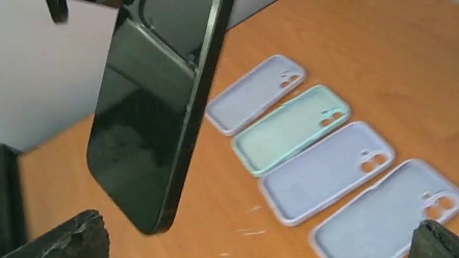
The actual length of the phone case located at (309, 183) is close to 15.6 cm.
